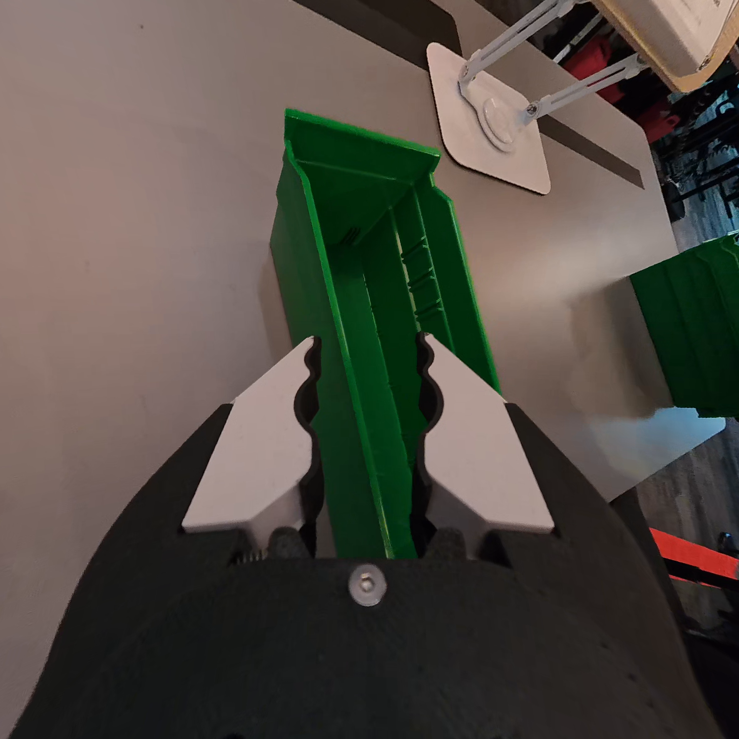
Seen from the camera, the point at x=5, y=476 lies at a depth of 15 cm.
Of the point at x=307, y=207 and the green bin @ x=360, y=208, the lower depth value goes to the point at x=307, y=207.
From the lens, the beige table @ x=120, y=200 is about 20 cm away.
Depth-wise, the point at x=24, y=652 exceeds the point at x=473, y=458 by 7 cm.
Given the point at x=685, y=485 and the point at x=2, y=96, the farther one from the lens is the point at x=685, y=485.
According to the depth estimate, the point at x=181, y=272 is 21 cm from the camera.
